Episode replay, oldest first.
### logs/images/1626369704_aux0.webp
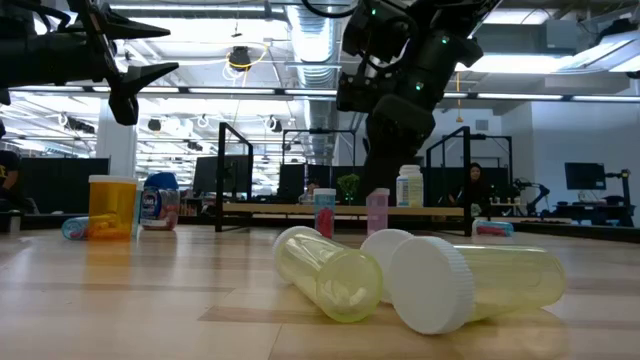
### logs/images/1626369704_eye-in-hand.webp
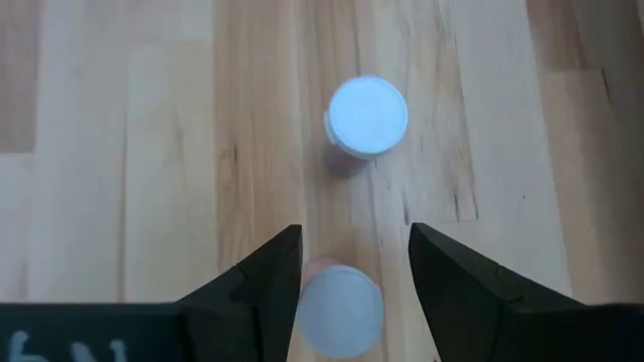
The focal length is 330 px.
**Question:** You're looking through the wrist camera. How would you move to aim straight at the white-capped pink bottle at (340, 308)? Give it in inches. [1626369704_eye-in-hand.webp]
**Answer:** left: 0.2 inches and down: 0.5 inches

